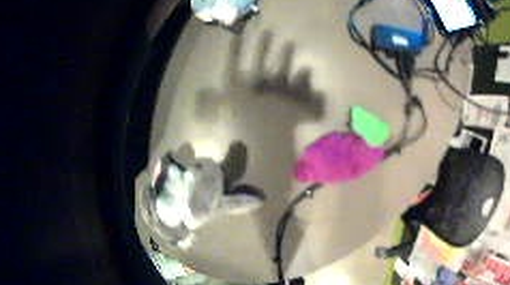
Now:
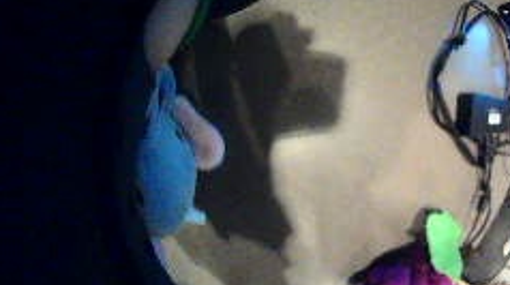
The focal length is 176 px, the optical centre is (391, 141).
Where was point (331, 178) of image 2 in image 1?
[292, 57]
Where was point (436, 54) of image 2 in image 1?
[351, 8]
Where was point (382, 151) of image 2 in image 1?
[318, 48]
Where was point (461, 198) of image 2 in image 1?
[388, 100]
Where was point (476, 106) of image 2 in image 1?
[377, 29]
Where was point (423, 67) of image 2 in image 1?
[342, 14]
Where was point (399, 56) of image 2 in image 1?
[328, 9]
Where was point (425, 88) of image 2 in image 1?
[343, 23]
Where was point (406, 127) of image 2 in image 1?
[332, 39]
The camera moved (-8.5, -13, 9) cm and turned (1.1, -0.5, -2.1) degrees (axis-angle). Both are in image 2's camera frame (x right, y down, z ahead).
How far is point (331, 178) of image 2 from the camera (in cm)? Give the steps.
Match in image 1: (292, 57)
Lens distortion: too large to triangulate
Depth by eye ≈ 9.7 cm
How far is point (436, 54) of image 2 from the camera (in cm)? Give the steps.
Match in image 1: (351, 8)
Lens distortion: too large to triangulate
Depth by eye ≈ 12.2 cm
